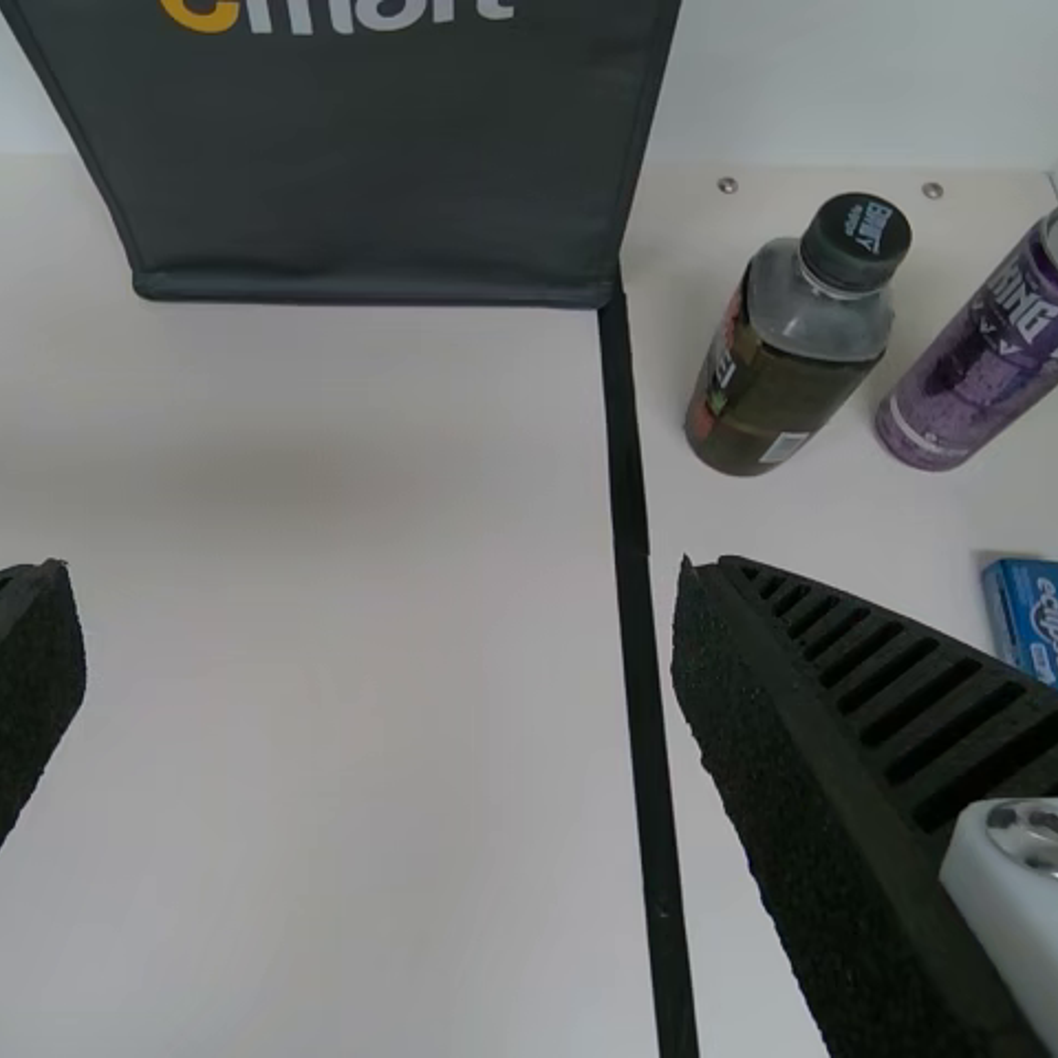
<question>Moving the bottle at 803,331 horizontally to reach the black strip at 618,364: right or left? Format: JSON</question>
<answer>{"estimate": "left"}</answer>
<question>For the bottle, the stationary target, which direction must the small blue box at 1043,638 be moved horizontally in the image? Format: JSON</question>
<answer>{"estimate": "left"}</answer>
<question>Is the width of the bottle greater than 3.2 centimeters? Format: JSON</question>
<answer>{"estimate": true}</answer>
